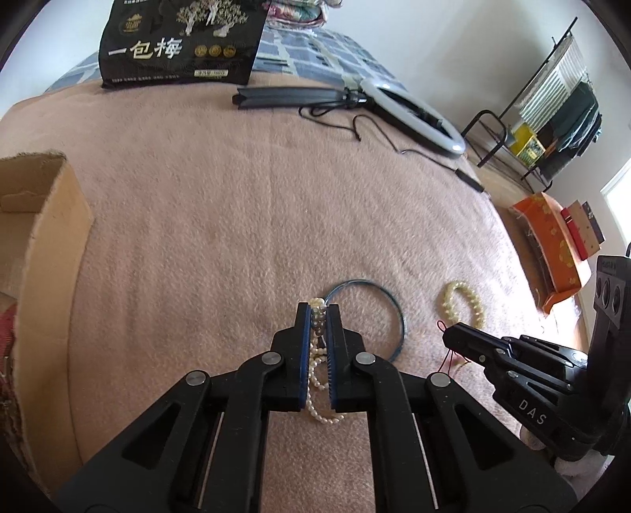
Operator: Quick check: how far is the point at (x=462, y=220) from the point at (x=500, y=379), in cm? Answer in JSON.
Robot: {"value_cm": 24}
Operator: Tell me the distance between the camera and the point at (x=271, y=268). [cm] Answer in JSON.
Robot: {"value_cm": 16}
Operator: camera to the point at (x=462, y=220) distance pls
[cm] Answer in JSON.
Robot: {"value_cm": 29}
